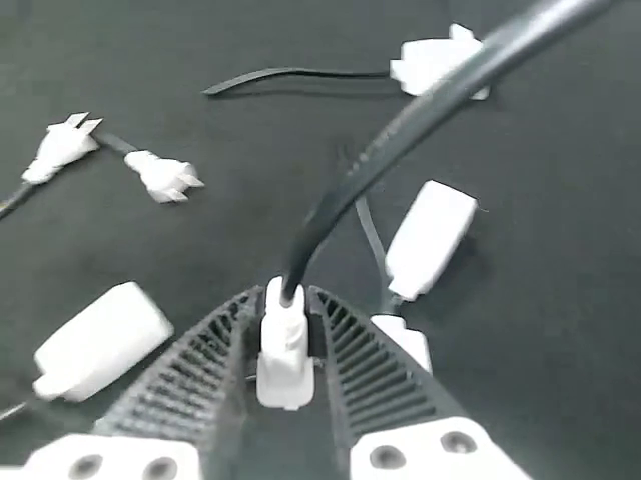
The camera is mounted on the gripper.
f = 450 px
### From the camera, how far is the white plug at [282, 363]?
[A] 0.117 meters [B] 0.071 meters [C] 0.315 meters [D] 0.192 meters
[A] 0.117 meters

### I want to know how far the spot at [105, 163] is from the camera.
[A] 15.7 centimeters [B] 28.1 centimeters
[B] 28.1 centimeters

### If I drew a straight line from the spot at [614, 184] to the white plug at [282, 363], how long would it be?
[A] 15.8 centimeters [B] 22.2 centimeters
[B] 22.2 centimeters

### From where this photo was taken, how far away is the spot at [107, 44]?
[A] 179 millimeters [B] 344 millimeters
[B] 344 millimeters

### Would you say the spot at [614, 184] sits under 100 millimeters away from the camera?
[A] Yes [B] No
[B] No

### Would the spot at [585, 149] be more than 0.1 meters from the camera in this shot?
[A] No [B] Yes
[B] Yes

